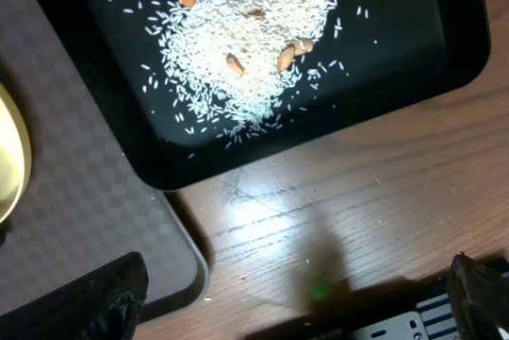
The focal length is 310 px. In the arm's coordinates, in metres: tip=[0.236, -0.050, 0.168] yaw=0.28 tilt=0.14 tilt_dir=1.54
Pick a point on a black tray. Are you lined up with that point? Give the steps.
Black tray: at (426, 58)
Going straight down, the gripper lands at: (285, 148)
Offset right in the image ≈ 0.116 m
Offset up in the image ≈ 0.076 m
Image right, in the arm's axes = (cos(yaw), sin(yaw)) = (cos(0.28), sin(0.28)) = (0.961, 0.276)
Image up, in the arm's axes = (-sin(yaw), cos(yaw)) = (-0.276, 0.961)
Move = offset right · image right + offset up · image up = 0.116 · (0.961, 0.276) + 0.076 · (-0.276, 0.961) = (0.090, 0.105) m
Target = tip + move = (0.236, -0.050) + (0.090, 0.105) = (0.326, 0.055) m
Distance to move = √(0.090² + 0.105²) = 0.138 m
Lined up (within 0.02 m)? 0.138 ≥ 0.02, so no
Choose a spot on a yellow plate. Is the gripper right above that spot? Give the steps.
Yellow plate: at (11, 141)
Going straight down, the gripper lands at: (285, 148)
Offset right in the image ≈ -0.234 m
Offset up in the image ≈ 0.009 m
Image right, in the arm's axes = (cos(yaw), sin(yaw)) = (cos(0.28), sin(0.28)) = (0.961, 0.276)
Image up, in the arm's axes = (-sin(yaw), cos(yaw)) = (-0.276, 0.961)
Move = offset right · image right + offset up · image up = -0.234 · (0.961, 0.276) + 0.009 · (-0.276, 0.961) = (-0.227, -0.056) m
Target = tip + move = (0.236, -0.050) + (-0.227, -0.056) = (0.009, -0.106) m
Distance to move = √((-0.227)² + (-0.056)²) = 0.234 m
Lined up (within 0.02 m)? 0.234 ≥ 0.02, so no
